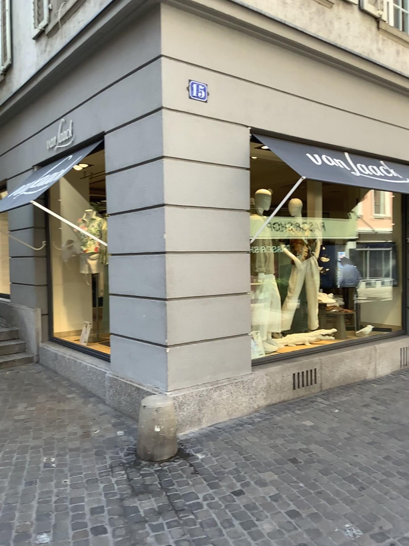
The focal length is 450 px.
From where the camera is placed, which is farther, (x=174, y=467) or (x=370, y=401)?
(x=370, y=401)

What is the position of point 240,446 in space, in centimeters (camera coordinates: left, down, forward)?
(-29, 142, 370)

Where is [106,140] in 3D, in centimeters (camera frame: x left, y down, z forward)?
(100, -132, 461)

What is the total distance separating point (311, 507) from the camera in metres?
2.86

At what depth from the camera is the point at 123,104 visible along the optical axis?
4.30 metres

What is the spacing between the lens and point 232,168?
4320 mm

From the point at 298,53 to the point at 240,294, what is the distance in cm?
261

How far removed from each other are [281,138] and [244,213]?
2.91 feet

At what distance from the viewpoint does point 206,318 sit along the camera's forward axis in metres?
4.16

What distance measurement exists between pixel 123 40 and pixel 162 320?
2640 mm

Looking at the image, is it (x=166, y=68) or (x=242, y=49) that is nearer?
(x=166, y=68)

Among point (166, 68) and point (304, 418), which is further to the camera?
point (304, 418)

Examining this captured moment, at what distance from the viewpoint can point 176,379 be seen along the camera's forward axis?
3.99 metres

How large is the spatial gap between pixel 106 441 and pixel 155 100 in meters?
2.90

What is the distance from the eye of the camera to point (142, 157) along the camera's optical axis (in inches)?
159

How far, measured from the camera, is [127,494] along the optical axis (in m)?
3.01

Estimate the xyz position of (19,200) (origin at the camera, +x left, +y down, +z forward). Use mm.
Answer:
(1894, -721, 4621)

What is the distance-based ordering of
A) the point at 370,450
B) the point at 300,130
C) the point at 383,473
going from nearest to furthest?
the point at 383,473
the point at 370,450
the point at 300,130

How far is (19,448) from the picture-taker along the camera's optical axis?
3678mm

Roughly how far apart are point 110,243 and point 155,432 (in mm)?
1981

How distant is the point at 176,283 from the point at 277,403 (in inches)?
69.0

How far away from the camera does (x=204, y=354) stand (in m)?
4.16

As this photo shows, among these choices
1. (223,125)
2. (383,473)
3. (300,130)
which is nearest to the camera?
(383,473)
